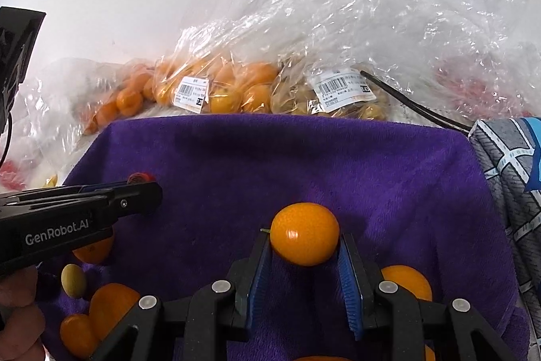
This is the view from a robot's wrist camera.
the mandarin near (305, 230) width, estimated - 32 millimeters
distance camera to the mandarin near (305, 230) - 109 millimeters
